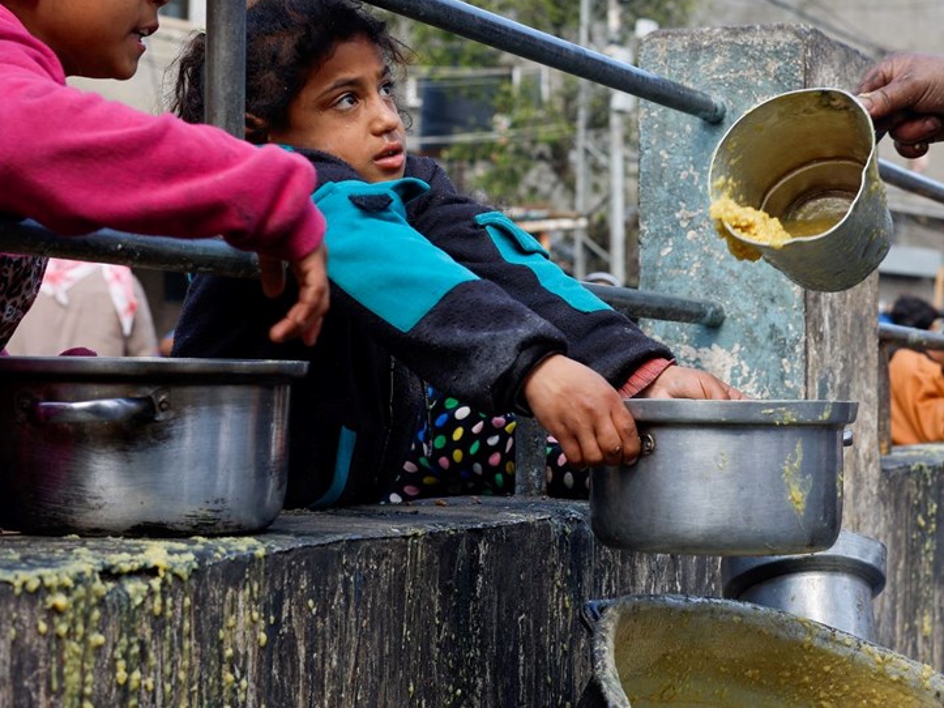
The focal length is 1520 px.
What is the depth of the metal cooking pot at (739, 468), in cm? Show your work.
Endpoints: (589, 478), (842, 478)
Physical size ≈ 33.5 cm
Size in pixels = 842 - 589 = 253 px
Depth = focal length · physical size / size in pixels = 1520 · 33.5 / 253 = 201.3 cm
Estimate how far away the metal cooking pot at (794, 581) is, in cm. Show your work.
Endpoints: (722, 560), (873, 607)
Physical size ≈ 27.3 cm
Size in pixels = √((873 - 722)² + (607 - 560)²) = 158 px
Depth = focal length · physical size / size in pixels = 1520 · 27.3 / 158 = 262.6 cm
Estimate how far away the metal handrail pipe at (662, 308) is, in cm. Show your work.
Endpoints: (596, 296), (724, 314)
Physical size ≈ 25.3 cm
Size in pixels = √((724 - 596)² + (314 - 296)²) = 129 px
Depth = focal length · physical size / size in pixels = 1520 · 25.3 / 129 = 298.1 cm
